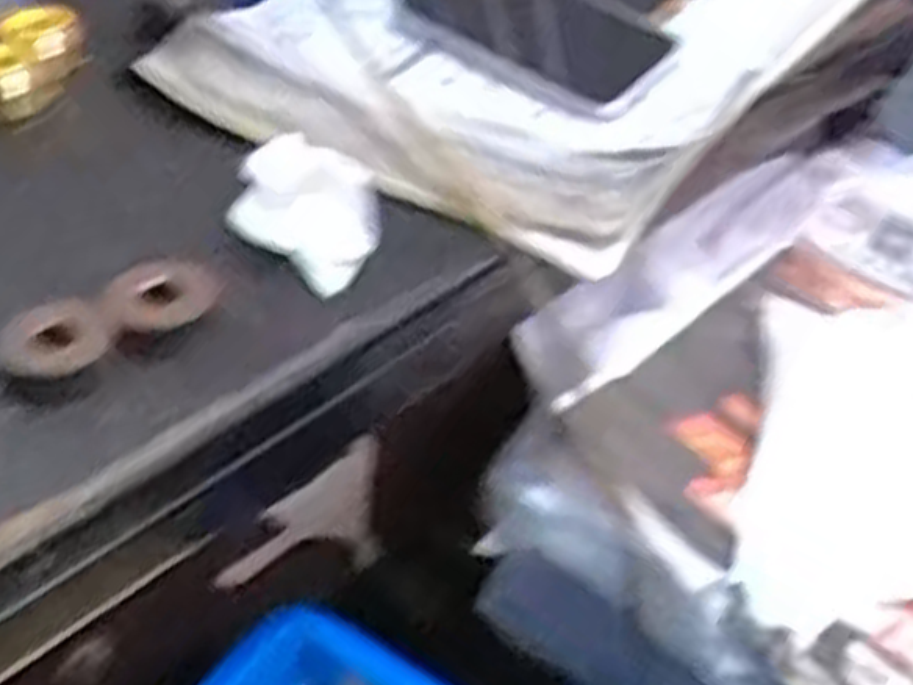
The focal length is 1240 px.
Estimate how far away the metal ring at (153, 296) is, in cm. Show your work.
Edges: (101, 307), (221, 285)
Actual size ≈ 4.6 cm
Apparent size = sqrt((221 - 101)^2 + (307 - 285)^2) = 122 px
Distance = focal length * actual size / apparent size = 1240 * 4.6 / 122 = 46.8 cm
